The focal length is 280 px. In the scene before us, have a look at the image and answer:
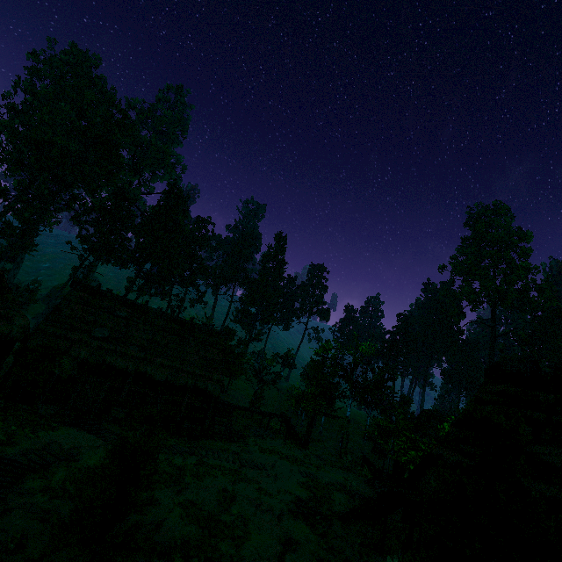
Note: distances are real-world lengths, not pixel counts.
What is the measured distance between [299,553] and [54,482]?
9.12 meters

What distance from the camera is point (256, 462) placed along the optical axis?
17.9 m

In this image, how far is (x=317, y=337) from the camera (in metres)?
68.8

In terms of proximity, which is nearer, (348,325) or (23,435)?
(23,435)

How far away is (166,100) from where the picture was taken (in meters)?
65.6

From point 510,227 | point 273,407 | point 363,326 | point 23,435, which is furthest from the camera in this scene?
point 363,326

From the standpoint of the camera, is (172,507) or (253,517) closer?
(172,507)

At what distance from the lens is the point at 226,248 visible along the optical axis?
64.3m

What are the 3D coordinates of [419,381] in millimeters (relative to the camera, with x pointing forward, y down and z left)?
(73062, 26143, -35960)

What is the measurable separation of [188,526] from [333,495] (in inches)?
349

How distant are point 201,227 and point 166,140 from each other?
86.8 feet

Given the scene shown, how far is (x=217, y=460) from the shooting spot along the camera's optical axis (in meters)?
16.1

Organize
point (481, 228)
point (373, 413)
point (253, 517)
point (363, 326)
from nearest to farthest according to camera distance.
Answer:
point (253, 517), point (481, 228), point (363, 326), point (373, 413)

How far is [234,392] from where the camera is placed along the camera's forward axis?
46562 mm

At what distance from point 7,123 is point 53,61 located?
2161 cm

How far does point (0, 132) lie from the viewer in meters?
51.2

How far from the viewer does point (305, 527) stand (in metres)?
11.2

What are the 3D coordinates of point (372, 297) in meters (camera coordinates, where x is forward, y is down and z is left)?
(77.38, 4.47, -25.27)

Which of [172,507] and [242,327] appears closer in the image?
[172,507]

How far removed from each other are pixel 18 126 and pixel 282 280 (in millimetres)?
55037

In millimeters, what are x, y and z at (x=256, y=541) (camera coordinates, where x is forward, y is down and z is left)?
(9945, 9215, 855)

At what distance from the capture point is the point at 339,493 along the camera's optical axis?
623 inches

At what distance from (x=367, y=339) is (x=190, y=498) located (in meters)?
71.7
